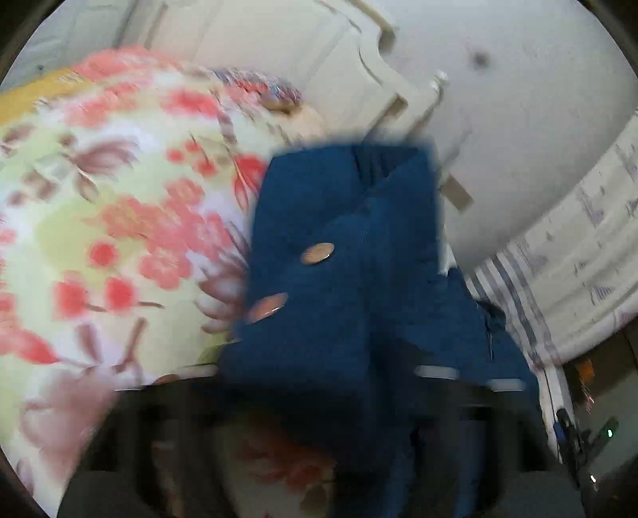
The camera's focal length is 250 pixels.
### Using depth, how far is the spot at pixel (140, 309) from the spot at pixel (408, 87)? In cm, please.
101 centimeters

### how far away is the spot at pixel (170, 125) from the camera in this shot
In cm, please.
16 centimeters

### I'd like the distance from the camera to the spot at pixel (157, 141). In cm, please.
14 centimeters

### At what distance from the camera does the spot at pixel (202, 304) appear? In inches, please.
5 inches

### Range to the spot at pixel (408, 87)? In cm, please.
71 centimeters

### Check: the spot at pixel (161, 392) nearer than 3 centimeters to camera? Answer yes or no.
No

